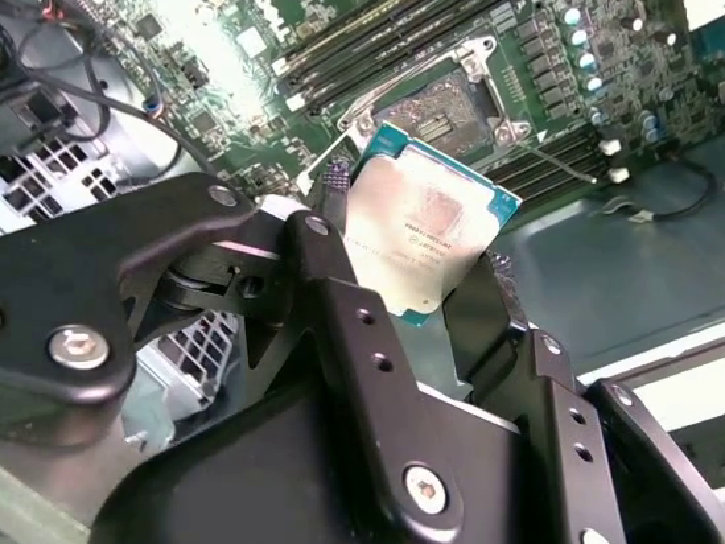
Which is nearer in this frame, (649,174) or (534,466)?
(534,466)

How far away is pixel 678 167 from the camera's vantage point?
1.039 ft

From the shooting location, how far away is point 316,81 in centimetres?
30.3

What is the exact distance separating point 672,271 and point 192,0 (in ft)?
0.957

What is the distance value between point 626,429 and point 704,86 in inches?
11.04

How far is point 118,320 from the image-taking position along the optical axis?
0.230ft

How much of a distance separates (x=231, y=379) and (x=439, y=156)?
0.317 meters

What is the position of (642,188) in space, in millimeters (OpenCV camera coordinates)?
(174, -52, 321)

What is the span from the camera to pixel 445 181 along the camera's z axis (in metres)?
0.136

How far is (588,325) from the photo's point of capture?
0.260 meters

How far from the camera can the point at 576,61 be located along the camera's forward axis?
0.961 feet

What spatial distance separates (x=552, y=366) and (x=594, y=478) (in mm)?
35

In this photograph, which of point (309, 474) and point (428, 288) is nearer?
point (309, 474)

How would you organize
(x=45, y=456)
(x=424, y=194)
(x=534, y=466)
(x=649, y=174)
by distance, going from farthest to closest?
(x=649, y=174), (x=424, y=194), (x=534, y=466), (x=45, y=456)

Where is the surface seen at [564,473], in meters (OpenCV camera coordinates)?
(0.030, 0.030, 0.077)

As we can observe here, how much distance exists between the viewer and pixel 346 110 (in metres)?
0.316

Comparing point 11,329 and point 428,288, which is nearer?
point 11,329

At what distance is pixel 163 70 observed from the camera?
30.7 centimetres

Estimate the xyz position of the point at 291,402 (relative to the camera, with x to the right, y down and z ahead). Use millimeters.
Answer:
(-10, 19, 75)

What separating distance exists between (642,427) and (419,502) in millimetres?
63

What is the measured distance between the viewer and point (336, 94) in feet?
1.011

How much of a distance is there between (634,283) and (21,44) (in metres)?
0.352

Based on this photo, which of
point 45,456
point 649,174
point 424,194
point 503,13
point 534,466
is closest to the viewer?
point 45,456
